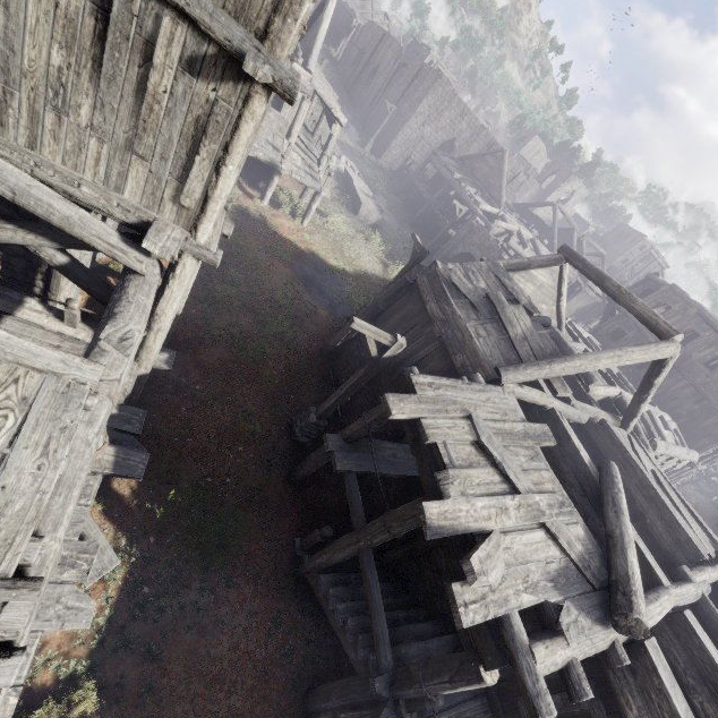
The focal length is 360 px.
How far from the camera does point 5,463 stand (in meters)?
3.29

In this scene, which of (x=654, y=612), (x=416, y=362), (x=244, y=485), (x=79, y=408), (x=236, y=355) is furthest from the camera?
(x=236, y=355)

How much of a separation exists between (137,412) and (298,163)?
51.9 ft

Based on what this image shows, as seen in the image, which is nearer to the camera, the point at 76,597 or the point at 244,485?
the point at 76,597

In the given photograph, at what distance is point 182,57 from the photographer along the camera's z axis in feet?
14.4

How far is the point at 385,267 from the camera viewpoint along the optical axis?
23305 millimetres

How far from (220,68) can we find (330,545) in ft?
27.9

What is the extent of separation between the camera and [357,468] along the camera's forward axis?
27.2 feet

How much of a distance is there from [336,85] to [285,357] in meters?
49.8

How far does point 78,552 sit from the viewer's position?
206 inches

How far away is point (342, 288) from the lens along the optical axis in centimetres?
1839

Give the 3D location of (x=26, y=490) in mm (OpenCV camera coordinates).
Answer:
(-2997, 1189, 3278)

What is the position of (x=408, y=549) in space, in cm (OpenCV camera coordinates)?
(121, 469, 891)

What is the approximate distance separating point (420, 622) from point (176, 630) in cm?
491

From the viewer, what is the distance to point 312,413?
10513 millimetres

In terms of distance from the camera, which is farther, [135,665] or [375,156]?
[375,156]

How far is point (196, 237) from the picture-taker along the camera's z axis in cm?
595

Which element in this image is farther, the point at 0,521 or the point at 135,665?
the point at 135,665

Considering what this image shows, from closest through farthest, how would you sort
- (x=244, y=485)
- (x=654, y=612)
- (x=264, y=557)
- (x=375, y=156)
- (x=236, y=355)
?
(x=654, y=612) < (x=264, y=557) < (x=244, y=485) < (x=236, y=355) < (x=375, y=156)

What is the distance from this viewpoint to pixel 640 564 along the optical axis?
756 centimetres

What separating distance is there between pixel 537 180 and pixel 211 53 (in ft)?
239

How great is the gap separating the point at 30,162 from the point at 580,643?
32.6ft

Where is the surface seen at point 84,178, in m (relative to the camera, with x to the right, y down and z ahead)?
(-3.89, -2.56, 5.14)
